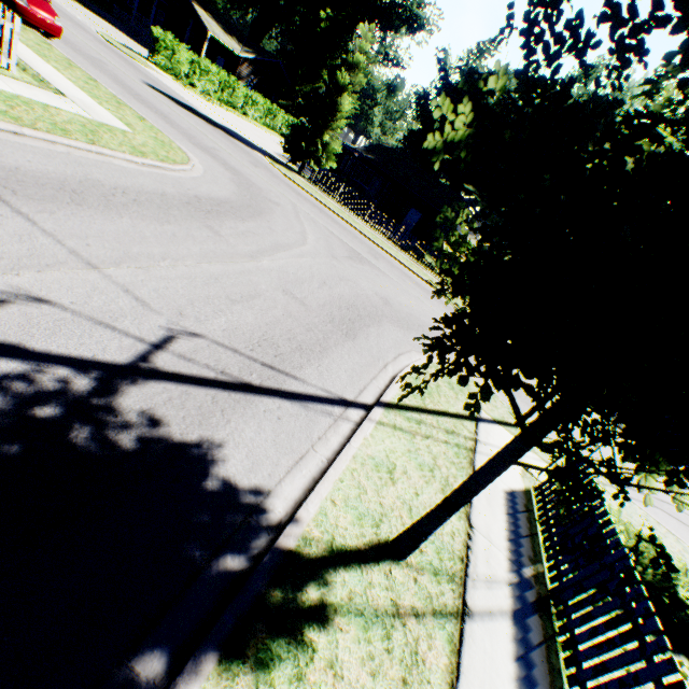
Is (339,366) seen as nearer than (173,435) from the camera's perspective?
No

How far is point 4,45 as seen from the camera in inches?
344

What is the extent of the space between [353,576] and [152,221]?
24.0ft

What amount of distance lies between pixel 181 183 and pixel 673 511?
18663 mm

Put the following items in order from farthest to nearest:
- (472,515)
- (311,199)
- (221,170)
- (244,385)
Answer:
(311,199)
(221,170)
(472,515)
(244,385)

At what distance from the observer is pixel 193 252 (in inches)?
277

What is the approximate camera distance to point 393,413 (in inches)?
247

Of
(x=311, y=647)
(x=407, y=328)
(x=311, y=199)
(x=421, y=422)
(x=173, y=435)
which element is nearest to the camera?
(x=311, y=647)

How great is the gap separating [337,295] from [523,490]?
6.35m

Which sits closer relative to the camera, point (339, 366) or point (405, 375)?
point (405, 375)

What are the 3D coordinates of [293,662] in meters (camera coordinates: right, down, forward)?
(-0.39, 2.45, 2.65)

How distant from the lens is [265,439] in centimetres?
433

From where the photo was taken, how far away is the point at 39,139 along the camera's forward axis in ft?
23.5

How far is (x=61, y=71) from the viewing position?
1145 cm

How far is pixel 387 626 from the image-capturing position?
3.26 m

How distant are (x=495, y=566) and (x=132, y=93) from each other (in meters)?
21.1

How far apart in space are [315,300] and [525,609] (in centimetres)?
685

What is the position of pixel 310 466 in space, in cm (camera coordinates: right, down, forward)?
(-43, 156, 441)

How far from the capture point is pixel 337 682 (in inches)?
107

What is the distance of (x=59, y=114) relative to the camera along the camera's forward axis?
334 inches

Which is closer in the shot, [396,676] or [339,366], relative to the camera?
[396,676]

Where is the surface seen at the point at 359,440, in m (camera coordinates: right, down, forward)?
(0.22, 1.44, 5.14)

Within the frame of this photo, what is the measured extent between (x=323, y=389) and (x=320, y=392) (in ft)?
0.45
